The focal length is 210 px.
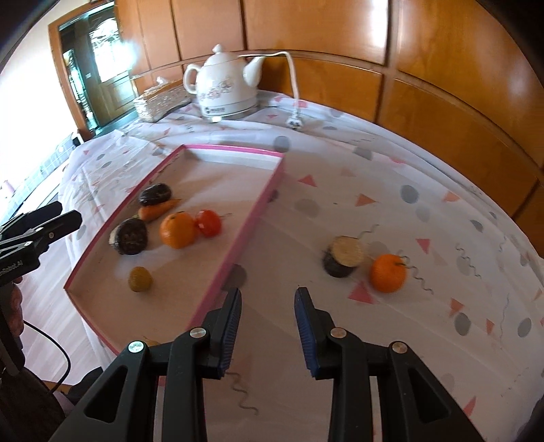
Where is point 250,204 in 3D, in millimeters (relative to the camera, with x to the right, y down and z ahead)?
(-21, -41, 255)

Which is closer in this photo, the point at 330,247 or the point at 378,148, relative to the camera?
the point at 330,247

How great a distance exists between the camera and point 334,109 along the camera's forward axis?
37.7cm

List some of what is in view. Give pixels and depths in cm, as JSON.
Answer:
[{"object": "cut dark fruit", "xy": [343, 255], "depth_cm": 18.7}, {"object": "red tomato", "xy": [208, 222], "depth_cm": 21.3}, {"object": "carrot", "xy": [154, 209], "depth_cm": 24.3}, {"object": "small yellow fruit", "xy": [139, 278], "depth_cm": 17.8}, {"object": "small orange", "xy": [388, 272], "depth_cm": 17.1}, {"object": "pink-rimmed tray", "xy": [251, 218], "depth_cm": 21.4}]

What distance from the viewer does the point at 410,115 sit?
0.934 feet

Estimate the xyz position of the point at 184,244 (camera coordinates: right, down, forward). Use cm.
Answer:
(-8.8, 0.8, 21.0)

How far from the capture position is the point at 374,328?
0.167m

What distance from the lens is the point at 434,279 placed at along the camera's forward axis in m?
0.189

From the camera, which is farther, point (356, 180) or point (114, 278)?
point (356, 180)

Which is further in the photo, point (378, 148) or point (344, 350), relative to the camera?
point (378, 148)

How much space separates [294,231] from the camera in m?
0.235

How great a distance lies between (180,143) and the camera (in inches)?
15.06

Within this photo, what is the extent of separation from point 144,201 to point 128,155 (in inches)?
11.45

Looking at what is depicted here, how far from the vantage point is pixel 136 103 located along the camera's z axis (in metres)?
0.488

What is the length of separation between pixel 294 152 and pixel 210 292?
256 millimetres

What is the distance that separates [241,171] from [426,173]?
32.0cm

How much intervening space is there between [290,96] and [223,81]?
177 mm

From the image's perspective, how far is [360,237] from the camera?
230 mm
